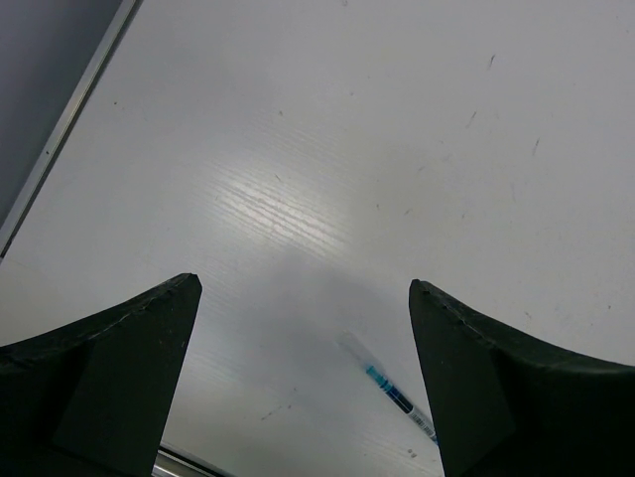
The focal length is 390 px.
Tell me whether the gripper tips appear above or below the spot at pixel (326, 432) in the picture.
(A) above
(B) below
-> A
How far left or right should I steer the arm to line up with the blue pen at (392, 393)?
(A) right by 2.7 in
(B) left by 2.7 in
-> A
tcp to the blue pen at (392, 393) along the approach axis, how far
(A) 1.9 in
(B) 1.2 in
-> B
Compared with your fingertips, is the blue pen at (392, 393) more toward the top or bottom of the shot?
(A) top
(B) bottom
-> B
